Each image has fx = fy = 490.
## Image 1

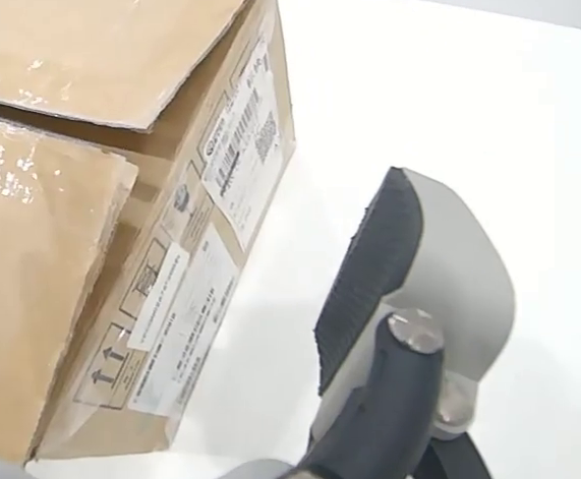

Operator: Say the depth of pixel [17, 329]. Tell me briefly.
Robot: The camera is separated from pixel [17, 329] by 17.8 cm.
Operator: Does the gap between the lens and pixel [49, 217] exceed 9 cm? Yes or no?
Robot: Yes
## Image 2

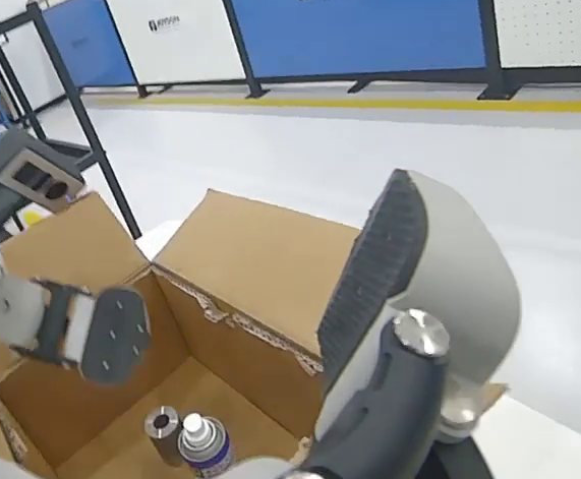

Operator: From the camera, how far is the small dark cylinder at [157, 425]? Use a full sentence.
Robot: Measured from the camera, the small dark cylinder at [157, 425] is 53.6 cm away.
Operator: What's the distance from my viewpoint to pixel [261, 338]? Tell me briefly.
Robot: Looking through the camera, pixel [261, 338] is about 46.1 cm away.
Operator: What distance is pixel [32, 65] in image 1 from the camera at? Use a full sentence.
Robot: Pixel [32, 65] in image 1 has a depth from the camera of 20.2 cm.
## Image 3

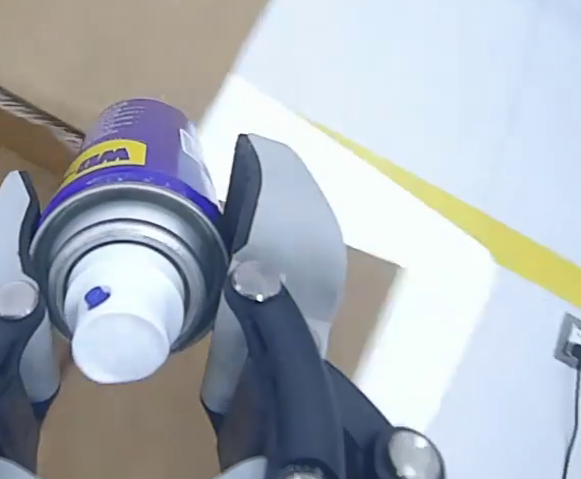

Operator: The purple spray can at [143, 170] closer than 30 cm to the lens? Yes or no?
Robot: Yes
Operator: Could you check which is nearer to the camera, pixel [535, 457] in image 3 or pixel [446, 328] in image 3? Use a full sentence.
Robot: Out of pixel [535, 457] in image 3 and pixel [446, 328] in image 3, closest to the camera is pixel [446, 328] in image 3.
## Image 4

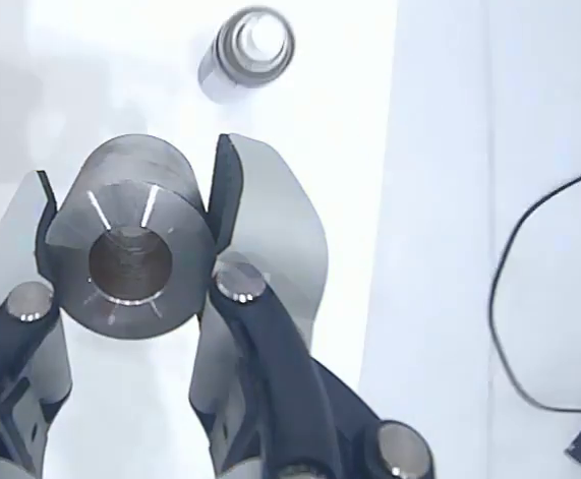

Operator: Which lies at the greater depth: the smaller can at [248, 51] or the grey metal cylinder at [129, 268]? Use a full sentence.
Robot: Between the smaller can at [248, 51] and the grey metal cylinder at [129, 268], the greater distance from the camera belongs to the smaller can.
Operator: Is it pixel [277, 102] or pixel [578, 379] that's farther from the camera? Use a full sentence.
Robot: Between pixel [277, 102] and pixel [578, 379], the object deeper in the scene is pixel [578, 379].
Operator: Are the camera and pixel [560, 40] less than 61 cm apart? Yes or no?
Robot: No
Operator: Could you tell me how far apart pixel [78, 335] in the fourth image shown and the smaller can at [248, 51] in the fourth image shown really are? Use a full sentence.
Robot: From pixel [78, 335] in the fourth image shown to the smaller can at [248, 51] in the fourth image shown it is 24.8 cm.
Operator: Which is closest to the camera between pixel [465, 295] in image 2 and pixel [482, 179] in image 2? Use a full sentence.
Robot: Between pixel [482, 179] in image 2 and pixel [465, 295] in image 2, the nearer to the camera turns out to be pixel [465, 295] in image 2.
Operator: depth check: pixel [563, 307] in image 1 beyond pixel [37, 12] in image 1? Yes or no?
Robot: Yes
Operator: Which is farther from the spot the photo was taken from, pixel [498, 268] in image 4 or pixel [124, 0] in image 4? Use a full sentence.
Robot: Comparing pixel [124, 0] in image 4 and pixel [498, 268] in image 4, the more distant object is pixel [498, 268] in image 4.
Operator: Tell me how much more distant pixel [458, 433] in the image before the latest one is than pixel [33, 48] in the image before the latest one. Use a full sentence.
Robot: Measured from the camera, pixel [458, 433] in the image before the latest one sits behind pixel [33, 48] in the image before the latest one by 106.2 cm.
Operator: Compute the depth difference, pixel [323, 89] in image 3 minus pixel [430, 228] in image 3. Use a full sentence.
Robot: Compared with pixel [430, 228] in image 3, pixel [323, 89] in image 3 is farther from the lens by 64.4 cm.
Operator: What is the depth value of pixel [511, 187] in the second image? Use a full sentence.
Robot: As far as I can tell, pixel [511, 187] in the second image is 185.7 cm from the camera.
